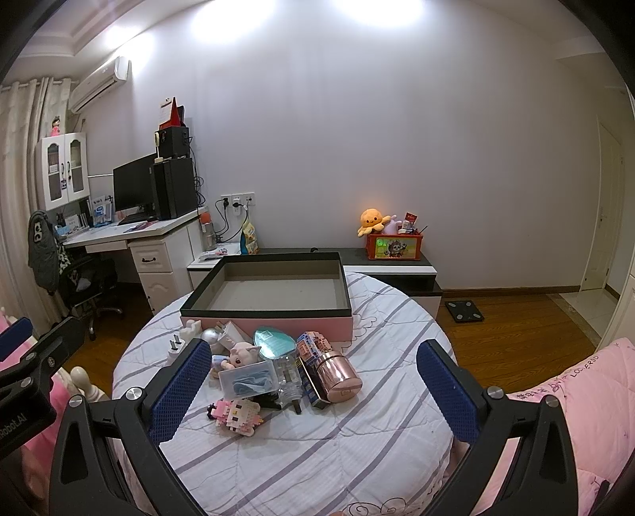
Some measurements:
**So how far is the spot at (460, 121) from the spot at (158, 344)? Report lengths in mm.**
Looks like 1893 millimeters.

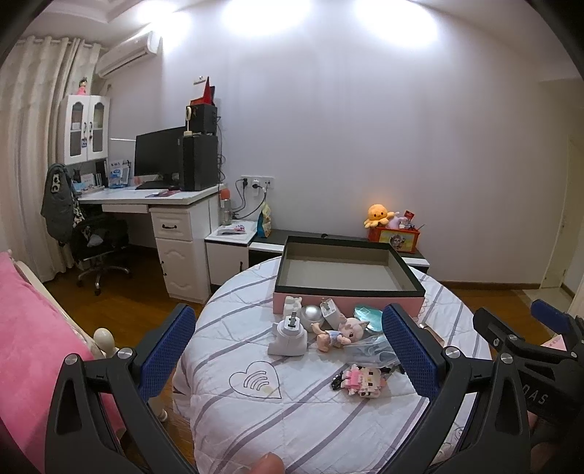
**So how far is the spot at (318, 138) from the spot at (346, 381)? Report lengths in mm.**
Looks like 1495 millimeters.

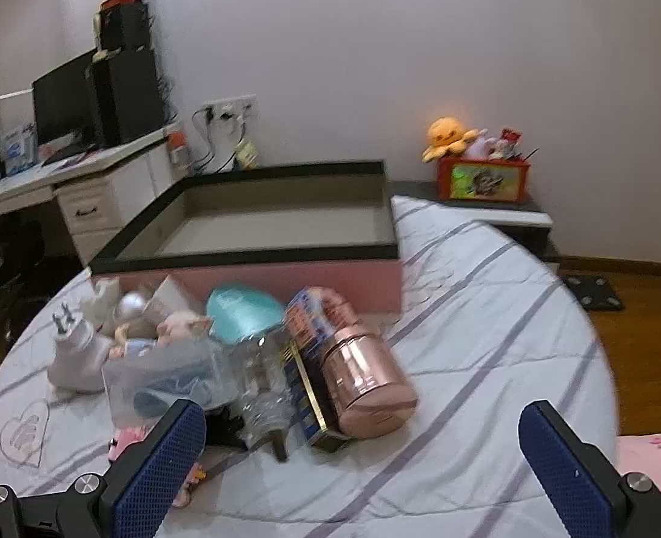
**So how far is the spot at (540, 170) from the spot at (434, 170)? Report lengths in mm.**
Looks like 471 millimeters.

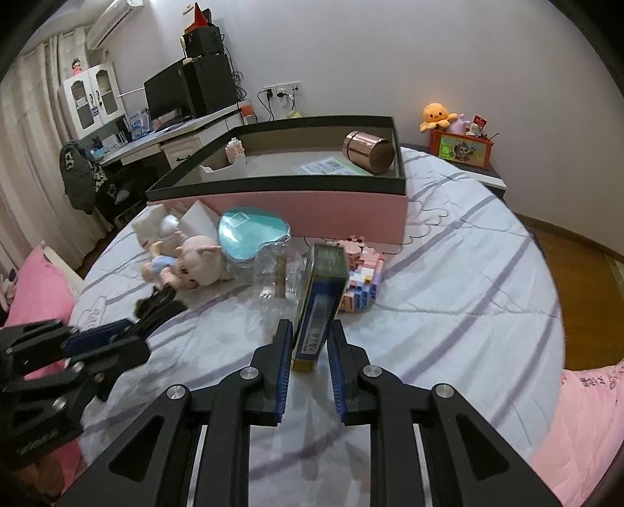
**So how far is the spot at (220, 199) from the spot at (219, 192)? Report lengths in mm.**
Looks like 7 millimeters.

